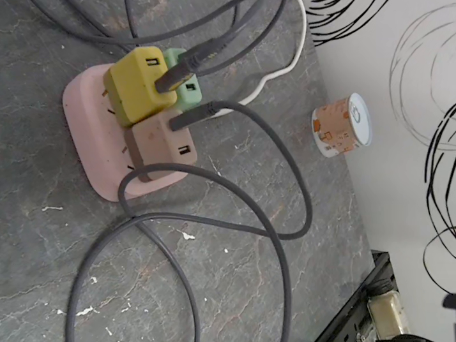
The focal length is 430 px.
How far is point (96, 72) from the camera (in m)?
0.322
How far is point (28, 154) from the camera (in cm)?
30.2
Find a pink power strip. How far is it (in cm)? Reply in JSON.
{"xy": [99, 138], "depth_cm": 31.5}
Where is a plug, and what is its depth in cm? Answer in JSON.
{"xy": [137, 100], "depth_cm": 30.9}
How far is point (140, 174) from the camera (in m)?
0.331
